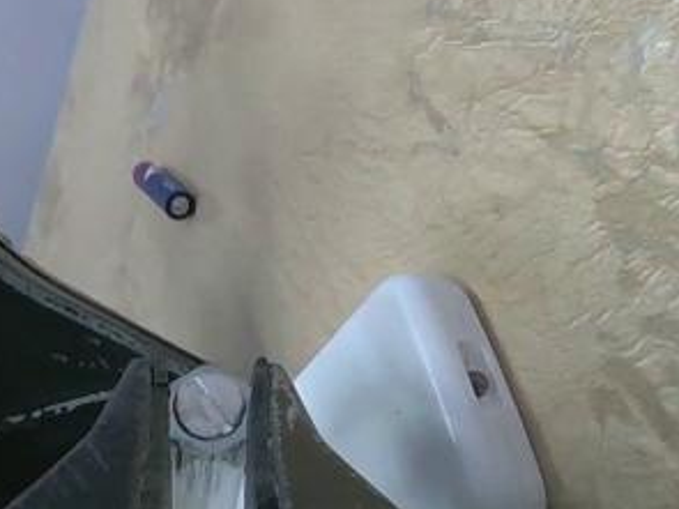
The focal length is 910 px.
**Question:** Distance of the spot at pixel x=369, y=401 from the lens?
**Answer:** Approximately 6.7 inches

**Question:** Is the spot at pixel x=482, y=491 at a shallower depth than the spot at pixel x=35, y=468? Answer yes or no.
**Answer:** Yes

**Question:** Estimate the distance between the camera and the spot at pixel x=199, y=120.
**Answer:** Approximately 12.0 inches

